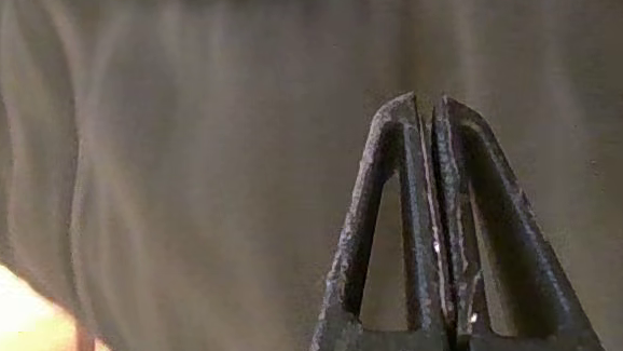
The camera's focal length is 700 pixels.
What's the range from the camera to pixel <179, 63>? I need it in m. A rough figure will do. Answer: around 0.22 metres
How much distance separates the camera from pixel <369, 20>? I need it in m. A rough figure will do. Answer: around 0.17 metres
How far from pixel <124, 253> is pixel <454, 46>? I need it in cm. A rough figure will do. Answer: around 15 centimetres
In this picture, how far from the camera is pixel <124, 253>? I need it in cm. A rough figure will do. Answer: around 25 centimetres
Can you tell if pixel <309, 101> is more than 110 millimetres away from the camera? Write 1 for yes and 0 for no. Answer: 1
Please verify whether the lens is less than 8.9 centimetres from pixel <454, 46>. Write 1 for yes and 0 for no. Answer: 0
